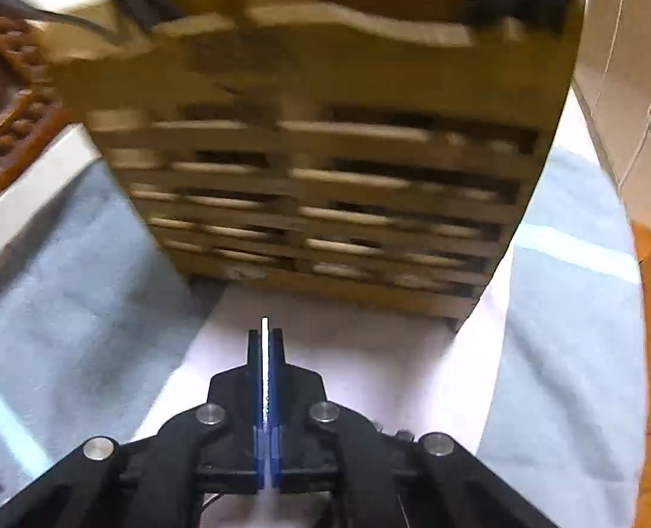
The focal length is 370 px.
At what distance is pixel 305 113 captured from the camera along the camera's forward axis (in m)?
0.09

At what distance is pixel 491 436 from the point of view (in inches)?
4.83

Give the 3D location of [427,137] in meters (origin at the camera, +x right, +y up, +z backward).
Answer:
(0.026, 0.031, -0.086)

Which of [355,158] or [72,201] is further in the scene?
[72,201]

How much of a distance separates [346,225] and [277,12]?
0.232 ft

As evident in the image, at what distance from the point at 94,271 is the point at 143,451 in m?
0.15

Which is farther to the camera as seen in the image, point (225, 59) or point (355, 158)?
point (355, 158)

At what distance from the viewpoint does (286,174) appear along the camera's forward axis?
10.6 cm

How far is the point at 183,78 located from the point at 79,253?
0.17 m

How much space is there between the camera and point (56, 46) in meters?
0.07

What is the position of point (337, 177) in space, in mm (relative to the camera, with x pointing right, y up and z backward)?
(4, 25, -103)

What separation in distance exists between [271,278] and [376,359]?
57 mm

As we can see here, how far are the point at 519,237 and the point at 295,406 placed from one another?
0.15m

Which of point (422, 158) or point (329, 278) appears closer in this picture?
point (422, 158)

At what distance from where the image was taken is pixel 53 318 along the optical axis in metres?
0.17

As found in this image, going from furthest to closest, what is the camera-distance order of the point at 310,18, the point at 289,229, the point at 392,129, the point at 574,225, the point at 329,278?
the point at 574,225 > the point at 329,278 > the point at 289,229 > the point at 392,129 > the point at 310,18

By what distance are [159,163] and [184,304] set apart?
3.26 inches

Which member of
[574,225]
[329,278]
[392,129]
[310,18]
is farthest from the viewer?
[574,225]

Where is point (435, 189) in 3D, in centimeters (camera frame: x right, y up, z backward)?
(3.2, 2.1, -10.0)

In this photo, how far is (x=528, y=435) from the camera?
0.392 feet

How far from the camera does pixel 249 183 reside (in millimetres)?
112

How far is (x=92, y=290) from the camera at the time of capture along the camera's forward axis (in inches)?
6.91

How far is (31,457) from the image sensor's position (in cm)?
11.7
